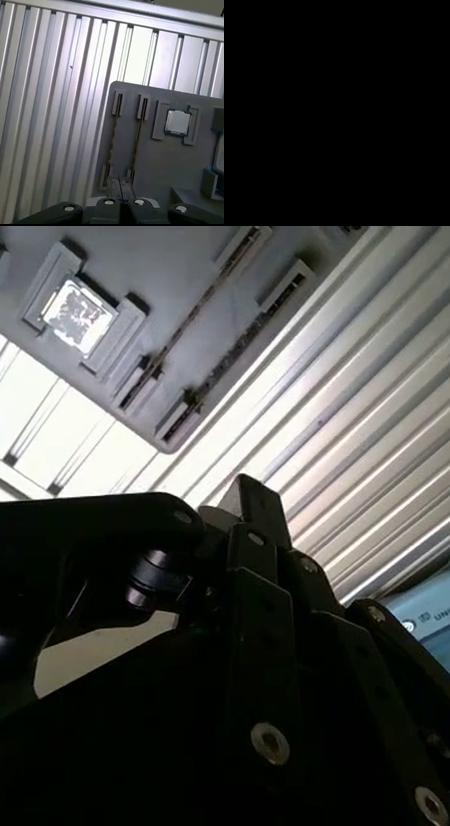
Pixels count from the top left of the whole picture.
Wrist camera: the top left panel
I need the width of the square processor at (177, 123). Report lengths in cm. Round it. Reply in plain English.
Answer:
Around 3 cm, I'd say.
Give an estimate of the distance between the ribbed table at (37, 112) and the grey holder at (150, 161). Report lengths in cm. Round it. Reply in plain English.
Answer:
About 19 cm apart.
